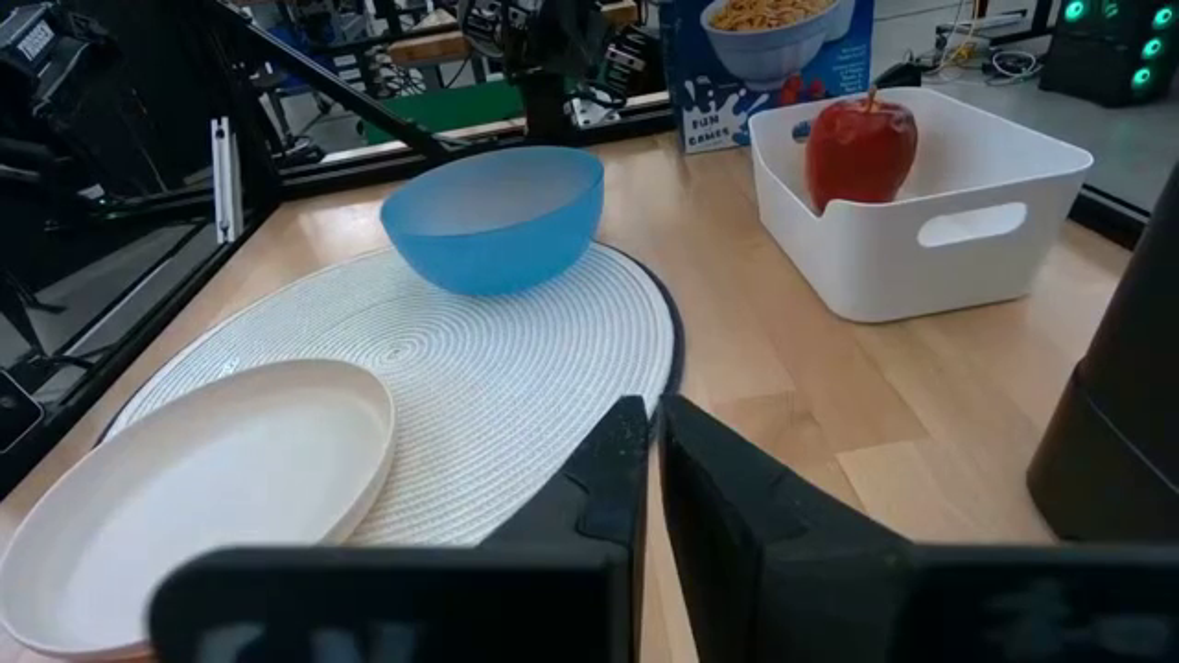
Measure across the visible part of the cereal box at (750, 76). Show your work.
Physical size ≈ 21.1 cm
Edges: (667, 76), (868, 76)
Size in the image = 868 − 667 = 201 px
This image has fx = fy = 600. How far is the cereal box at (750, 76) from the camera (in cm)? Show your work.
Depth = focal length × physical size / size in the image = 600 × 21.1 / 201 = 63.0 cm
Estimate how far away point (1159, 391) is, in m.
0.179
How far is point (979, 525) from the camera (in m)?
0.235
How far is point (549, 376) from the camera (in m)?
0.352
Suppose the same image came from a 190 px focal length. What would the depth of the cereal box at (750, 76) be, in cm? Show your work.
Depth = focal length × physical size / size in the image = 190 × 21.1 / 201 = 19.9 cm
